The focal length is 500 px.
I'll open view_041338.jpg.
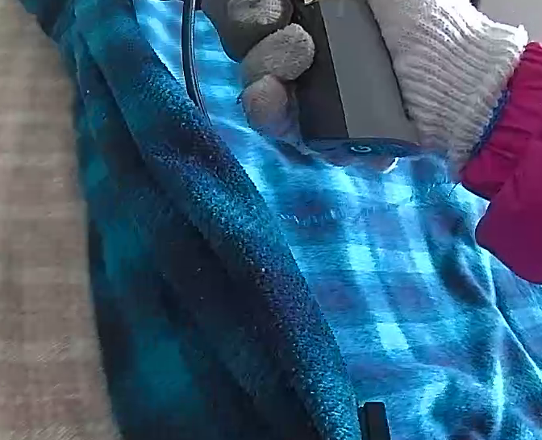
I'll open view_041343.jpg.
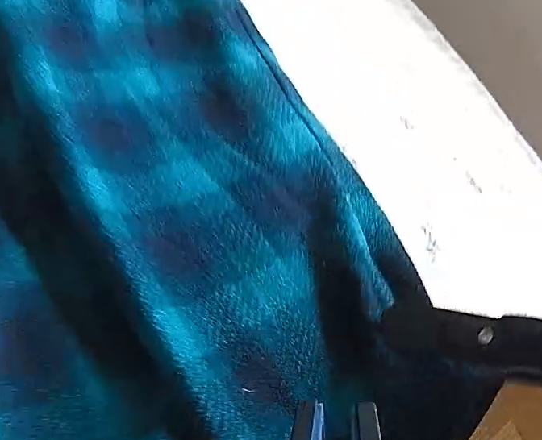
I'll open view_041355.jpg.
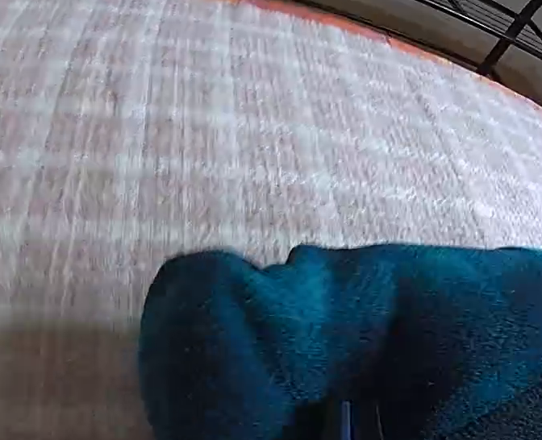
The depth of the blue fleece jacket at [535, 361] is 134 mm.
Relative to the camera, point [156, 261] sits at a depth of 200 mm.
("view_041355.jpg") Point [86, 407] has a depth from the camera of 154 mm.
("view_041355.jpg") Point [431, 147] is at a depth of 336 mm.
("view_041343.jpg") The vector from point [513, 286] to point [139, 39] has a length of 302 mm.
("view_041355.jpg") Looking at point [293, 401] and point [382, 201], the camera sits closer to point [293, 401].
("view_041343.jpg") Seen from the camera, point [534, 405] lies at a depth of 739 mm.
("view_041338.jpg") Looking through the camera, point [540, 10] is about 1346 mm away.
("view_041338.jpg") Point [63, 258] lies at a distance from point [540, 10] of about 1632 mm.
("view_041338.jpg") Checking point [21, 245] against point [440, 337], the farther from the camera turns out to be point [440, 337].
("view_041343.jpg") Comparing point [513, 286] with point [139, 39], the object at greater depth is point [513, 286].
